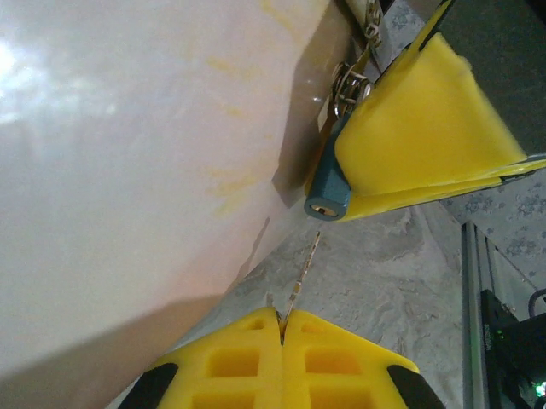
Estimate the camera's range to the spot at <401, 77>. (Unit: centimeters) Close to 7.8 cm.
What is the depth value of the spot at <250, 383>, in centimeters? That's 5.9 cm.
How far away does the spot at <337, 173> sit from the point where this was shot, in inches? Close to 3.4 in.
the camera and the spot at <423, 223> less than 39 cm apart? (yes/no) no
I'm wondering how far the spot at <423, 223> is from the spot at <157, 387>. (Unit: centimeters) The distance is about 49.9 cm.
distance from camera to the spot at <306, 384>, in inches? The depth is 2.3 in.
